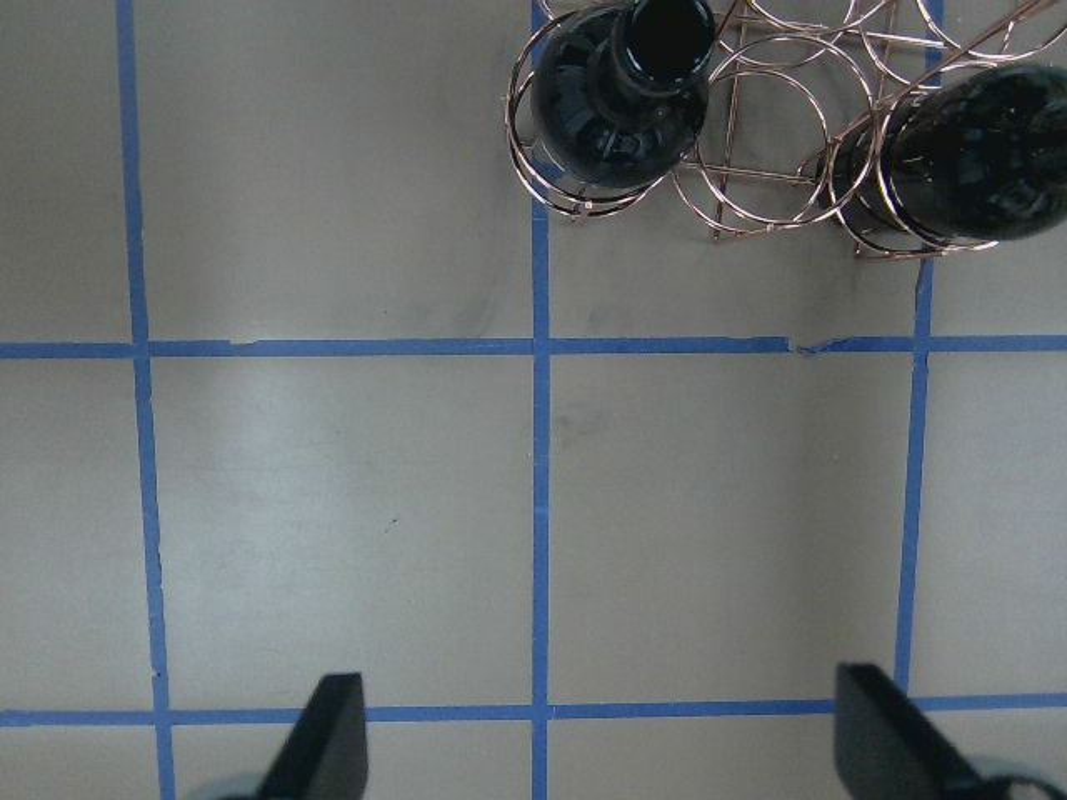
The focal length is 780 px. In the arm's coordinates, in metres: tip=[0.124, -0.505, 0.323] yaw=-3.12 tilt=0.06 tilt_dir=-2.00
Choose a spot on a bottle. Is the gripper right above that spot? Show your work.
Bottle: pixel (636, 134)
Going straight down, the gripper lands at: (545, 461)
Gap right in the picture ≈ 0.032 m
Gap up in the picture ≈ 0.149 m
Picture right, in the arm's axes = (cos(yaw), sin(yaw)) = (cos(-3.12), sin(-3.12)) = (-1.000, -0.022)
Picture up, in the arm's axes = (-sin(yaw), cos(yaw)) = (0.022, -1.000)
Move = gap right · picture right + gap up · picture up = 0.032 · (-1.000, -0.022) + 0.149 · (0.022, -1.000) = (-0.029, -0.150) m
New position = tip + move = (0.124, -0.505) + (-0.029, -0.150) = (0.095, -0.655) m
Length of the move = √((-0.029)² + (-0.150)²) = 0.153 m
Lined up (within 0.02 m)? 0.153 ≥ 0.02, so no
